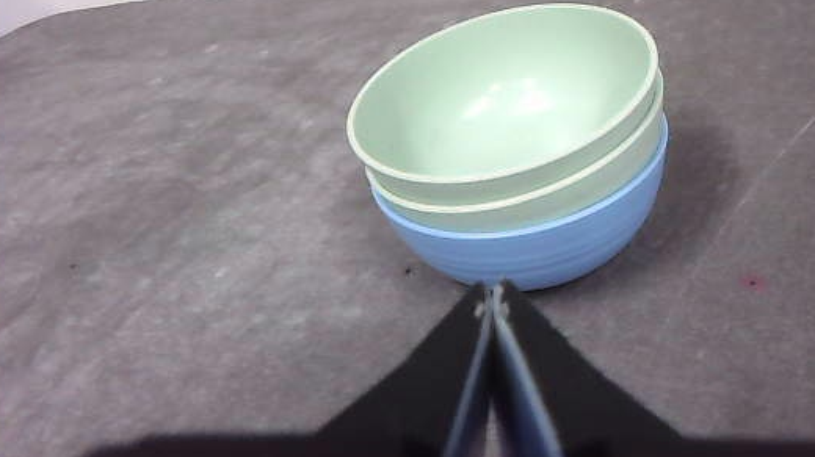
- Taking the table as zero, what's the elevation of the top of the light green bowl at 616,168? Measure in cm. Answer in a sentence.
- It reaches 6.9 cm.
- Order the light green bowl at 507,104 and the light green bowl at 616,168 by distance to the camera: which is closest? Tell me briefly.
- The light green bowl at 616,168, it seems.
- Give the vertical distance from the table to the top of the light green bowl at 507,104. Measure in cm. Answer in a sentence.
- It reaches 9.0 cm.
